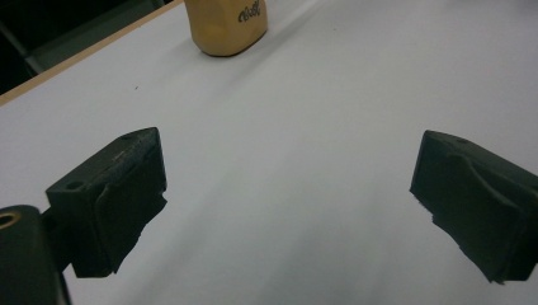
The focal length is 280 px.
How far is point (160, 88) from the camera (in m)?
0.27
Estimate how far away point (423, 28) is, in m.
0.25
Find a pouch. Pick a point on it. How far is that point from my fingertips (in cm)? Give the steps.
Where the fingertips would meet: pixel (293, 157), depth ~ 11.2 cm
Pouch: pixel (226, 24), depth ~ 25.8 cm
Forward = object depth - fingertip depth = 25.8 - 11.2 = 14.6 cm
Right of the fingertips ~ -5.0 cm
Down from the fingertips ~ -12.2 cm
Total distance = sqrt(forward**2 + right**2 + down**2) = sqrt(14.6**2 + (-5.0)**2 + (-12.2)**2) = 19.7 cm
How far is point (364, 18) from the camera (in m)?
0.29
